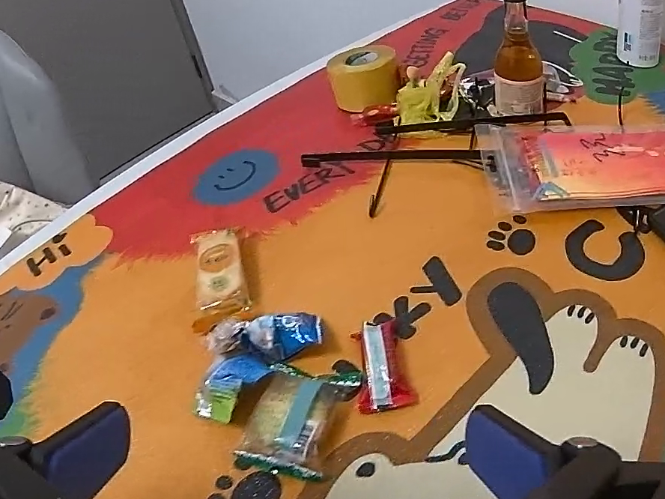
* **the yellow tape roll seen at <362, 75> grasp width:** 77 mm
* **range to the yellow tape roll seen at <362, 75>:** 574 mm
